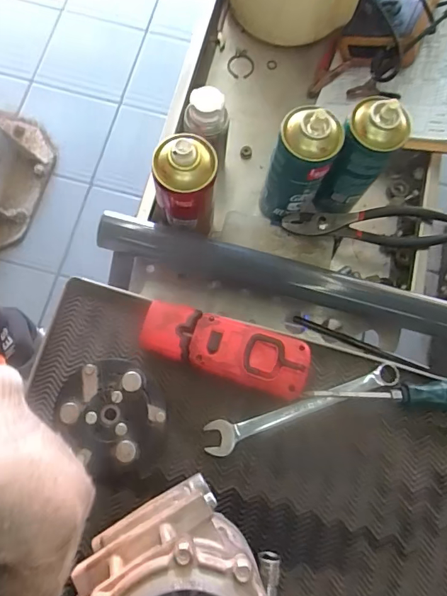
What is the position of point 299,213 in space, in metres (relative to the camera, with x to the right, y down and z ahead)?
(0.092, -0.103, 0.550)

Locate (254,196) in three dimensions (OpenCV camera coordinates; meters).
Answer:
(0.040, -0.135, 0.595)

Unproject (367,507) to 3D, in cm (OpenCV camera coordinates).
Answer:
(13.2, 19.2, 42.5)

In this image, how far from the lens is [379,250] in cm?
58.8

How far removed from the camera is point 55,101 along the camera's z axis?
1415 millimetres

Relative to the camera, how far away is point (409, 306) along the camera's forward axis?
49.9 cm

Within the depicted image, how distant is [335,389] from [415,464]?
9.9cm

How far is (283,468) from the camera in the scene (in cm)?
43.6

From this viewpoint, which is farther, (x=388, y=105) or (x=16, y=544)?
(x=388, y=105)

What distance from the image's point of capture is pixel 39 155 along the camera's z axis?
4.421 ft

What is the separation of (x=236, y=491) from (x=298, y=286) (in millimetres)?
222

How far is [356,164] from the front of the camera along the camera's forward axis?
476mm

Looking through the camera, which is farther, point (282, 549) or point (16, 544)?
point (282, 549)

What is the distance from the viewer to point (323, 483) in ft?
1.409

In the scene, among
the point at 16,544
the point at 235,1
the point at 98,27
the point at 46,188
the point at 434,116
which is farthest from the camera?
the point at 98,27

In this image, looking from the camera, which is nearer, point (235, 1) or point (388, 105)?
point (388, 105)

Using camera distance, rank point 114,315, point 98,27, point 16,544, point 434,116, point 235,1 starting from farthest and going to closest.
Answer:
point 98,27 → point 235,1 → point 434,116 → point 114,315 → point 16,544

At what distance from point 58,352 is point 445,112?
1.749ft

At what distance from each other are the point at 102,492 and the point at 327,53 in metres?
0.631

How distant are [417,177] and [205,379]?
40.7cm

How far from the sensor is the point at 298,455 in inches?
17.16

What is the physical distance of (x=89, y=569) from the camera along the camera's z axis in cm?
30.7

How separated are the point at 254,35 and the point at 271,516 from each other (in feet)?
2.058
